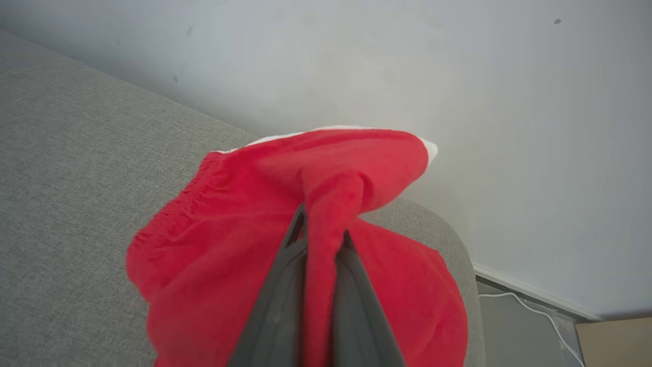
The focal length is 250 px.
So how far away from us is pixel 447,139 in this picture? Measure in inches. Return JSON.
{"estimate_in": 16.5}

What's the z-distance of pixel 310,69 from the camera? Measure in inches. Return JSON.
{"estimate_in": 14.5}

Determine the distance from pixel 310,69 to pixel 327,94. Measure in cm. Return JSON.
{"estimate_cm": 4.7}

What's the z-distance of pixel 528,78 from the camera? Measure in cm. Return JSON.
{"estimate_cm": 31.4}

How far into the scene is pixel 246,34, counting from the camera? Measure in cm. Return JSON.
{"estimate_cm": 34.0}

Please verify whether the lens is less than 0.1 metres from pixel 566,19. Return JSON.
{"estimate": false}

